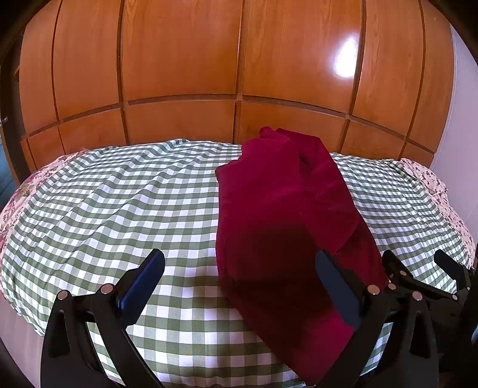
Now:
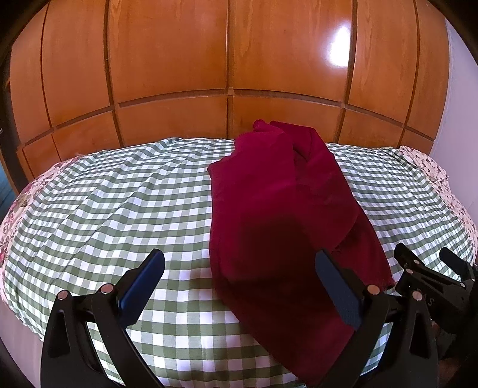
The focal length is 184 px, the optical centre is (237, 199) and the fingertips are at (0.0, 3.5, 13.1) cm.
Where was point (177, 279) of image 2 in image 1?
[182, 275]
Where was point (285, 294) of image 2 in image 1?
[287, 295]
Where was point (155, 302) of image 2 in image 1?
[160, 297]
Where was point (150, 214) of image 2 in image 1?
[156, 212]
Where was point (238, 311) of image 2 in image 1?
[242, 309]
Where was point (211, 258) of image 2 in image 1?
[217, 257]
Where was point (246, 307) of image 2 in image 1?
[250, 307]
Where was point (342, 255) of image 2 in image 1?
[342, 258]
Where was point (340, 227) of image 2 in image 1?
[342, 231]
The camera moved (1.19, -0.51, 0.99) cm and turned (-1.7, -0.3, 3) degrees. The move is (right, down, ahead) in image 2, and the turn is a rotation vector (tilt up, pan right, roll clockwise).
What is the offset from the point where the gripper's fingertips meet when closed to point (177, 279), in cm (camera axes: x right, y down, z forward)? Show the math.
Same point in image 1: (182, 275)
Lens distortion: too large to triangulate
Estimated depth ≈ 20.3 cm
Right of the camera ≈ -7.4 cm
Down from the camera ≈ 9.8 cm
Offset = (right, down, depth) - fingertips = (-7.4, 9.8, 20.3) - (0.0, 3.5, 13.1) = (-7.4, 6.3, 7.2) cm
If I closed now, would that point be between the fingertips? no
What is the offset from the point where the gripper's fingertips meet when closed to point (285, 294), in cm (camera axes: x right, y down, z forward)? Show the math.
Same point in image 1: (287, 295)
Lens distortion: too large to triangulate
Estimated depth ≈ 15.6 cm
Right of the camera ≈ 4.7 cm
Down from the camera ≈ 9.1 cm
Offset = (right, down, depth) - fingertips = (4.7, 9.1, 15.6) - (0.0, 3.5, 13.1) = (4.7, 5.6, 2.5) cm
If I closed now, would that point be between the fingertips? no
